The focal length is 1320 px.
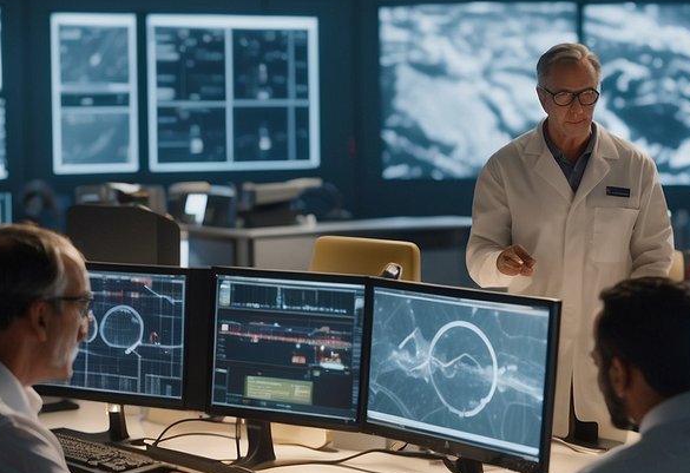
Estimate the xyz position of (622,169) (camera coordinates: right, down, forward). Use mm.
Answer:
(759, -184, 3633)

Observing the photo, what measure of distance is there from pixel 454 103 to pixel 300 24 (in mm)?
1345

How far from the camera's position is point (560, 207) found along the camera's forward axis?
3.66 m

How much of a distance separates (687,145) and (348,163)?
8.38ft

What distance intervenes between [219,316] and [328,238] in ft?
1.90

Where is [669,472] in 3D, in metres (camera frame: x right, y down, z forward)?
(0.43, 0.31, 1.73)

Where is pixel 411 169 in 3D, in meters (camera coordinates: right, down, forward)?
(0.51, -0.52, 10.26)

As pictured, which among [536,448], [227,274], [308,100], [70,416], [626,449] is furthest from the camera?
[308,100]

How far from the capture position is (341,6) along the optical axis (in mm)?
10073

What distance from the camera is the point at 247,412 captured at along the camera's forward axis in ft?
9.33

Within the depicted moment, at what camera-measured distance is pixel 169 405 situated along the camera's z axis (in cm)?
297

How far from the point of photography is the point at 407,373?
2.61 meters

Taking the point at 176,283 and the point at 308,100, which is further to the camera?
the point at 308,100

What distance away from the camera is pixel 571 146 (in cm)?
372

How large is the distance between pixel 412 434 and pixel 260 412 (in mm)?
400

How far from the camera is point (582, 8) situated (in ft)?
33.7

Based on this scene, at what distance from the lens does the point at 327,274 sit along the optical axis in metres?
2.74

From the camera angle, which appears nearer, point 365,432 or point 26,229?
point 26,229

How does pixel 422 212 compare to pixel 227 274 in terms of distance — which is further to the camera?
pixel 422 212

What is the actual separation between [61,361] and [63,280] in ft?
0.45

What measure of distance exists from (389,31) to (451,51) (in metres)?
0.50

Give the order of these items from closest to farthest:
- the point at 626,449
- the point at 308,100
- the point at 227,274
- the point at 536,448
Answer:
the point at 626,449, the point at 536,448, the point at 227,274, the point at 308,100

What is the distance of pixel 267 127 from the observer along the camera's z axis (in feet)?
32.6
